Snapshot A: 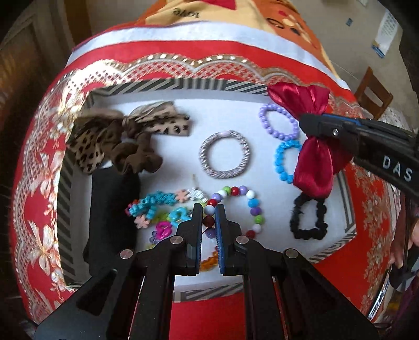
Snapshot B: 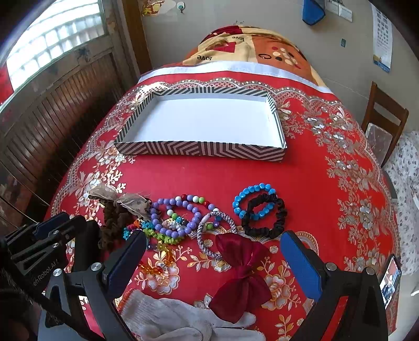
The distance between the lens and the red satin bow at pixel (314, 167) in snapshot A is 110 mm.
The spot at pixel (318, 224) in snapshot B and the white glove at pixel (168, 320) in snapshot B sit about 249 mm from each other.
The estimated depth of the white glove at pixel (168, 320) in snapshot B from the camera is 140 mm.
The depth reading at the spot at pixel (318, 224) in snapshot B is 204 mm.
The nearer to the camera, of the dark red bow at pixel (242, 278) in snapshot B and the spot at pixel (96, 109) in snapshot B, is the dark red bow at pixel (242, 278) in snapshot B.
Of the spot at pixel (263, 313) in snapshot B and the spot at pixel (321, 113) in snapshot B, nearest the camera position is the spot at pixel (263, 313) in snapshot B.
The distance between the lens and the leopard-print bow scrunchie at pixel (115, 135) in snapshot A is 134 mm.
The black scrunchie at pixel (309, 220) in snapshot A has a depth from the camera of 164 mm.
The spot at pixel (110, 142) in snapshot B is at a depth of 341 mm.
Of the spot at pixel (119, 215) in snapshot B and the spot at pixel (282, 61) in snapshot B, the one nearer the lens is the spot at pixel (119, 215) in snapshot B.
